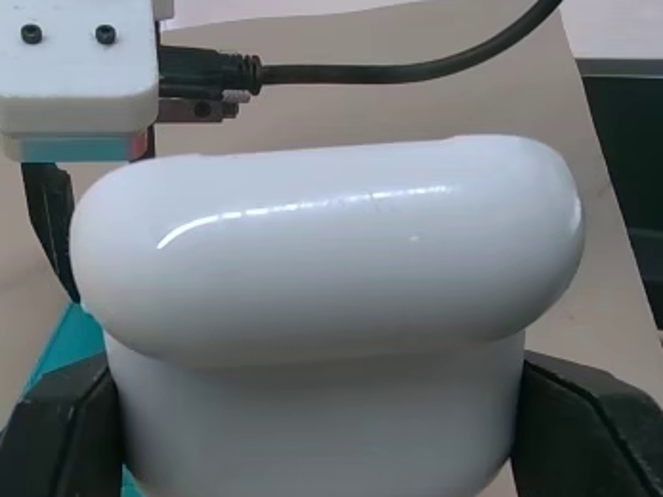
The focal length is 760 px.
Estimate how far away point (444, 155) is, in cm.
7.5
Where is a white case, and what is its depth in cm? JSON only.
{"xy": [329, 325], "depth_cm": 7.4}
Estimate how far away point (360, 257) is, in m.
0.07
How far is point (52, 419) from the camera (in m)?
0.08
